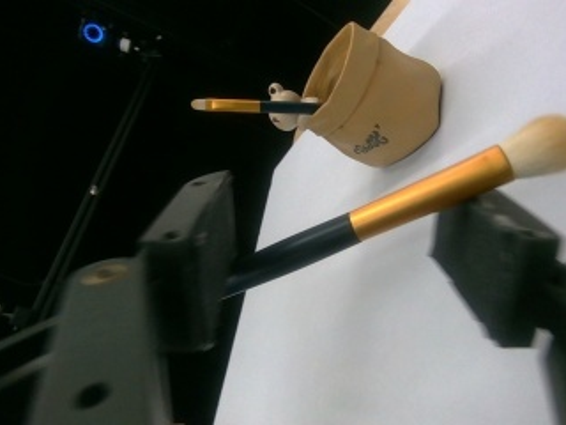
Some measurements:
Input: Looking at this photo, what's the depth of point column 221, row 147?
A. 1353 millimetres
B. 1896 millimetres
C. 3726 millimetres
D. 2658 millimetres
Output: A.
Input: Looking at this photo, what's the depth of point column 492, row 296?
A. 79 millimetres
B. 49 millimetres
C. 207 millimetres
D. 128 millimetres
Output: A.
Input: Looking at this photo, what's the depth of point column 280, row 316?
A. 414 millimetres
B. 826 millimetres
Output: A.
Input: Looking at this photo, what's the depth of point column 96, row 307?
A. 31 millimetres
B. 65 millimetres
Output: B.
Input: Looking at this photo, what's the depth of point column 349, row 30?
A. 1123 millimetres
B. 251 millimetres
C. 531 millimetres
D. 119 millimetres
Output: B.
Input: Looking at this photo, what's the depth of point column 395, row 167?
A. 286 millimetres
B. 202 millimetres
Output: A.
